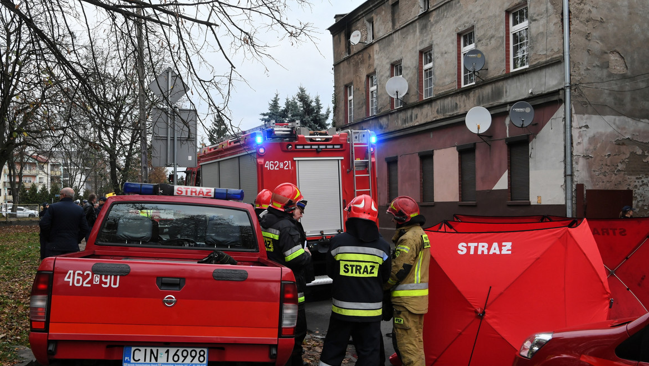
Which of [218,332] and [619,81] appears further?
[619,81]

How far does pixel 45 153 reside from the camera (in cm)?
932

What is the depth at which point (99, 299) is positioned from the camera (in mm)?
3906

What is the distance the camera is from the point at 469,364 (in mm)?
5394

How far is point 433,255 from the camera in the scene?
19.0 ft

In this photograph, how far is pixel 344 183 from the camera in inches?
427

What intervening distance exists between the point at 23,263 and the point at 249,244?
43.7 ft

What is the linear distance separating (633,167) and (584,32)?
12.8 feet

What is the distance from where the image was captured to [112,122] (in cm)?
723

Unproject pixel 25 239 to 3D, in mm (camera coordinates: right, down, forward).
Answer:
(-13389, 2511, 26162)

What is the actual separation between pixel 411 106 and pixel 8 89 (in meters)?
16.5

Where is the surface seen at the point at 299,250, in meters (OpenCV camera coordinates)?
(-0.24, 0.65, 5.65)

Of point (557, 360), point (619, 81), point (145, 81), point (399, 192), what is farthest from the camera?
point (399, 192)

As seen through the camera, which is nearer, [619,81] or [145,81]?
[145,81]

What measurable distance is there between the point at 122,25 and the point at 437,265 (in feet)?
14.5

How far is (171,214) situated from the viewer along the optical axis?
17.9ft

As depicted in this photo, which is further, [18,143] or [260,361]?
[18,143]

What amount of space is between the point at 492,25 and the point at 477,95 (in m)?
2.17

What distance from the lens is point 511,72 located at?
1729 cm

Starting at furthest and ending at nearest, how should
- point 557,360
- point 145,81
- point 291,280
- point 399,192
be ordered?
1. point 399,192
2. point 145,81
3. point 291,280
4. point 557,360

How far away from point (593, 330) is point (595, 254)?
1.93 metres

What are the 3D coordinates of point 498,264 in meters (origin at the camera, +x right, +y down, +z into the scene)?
(1.62, 0.76, 5.42)

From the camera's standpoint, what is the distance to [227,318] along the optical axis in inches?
160
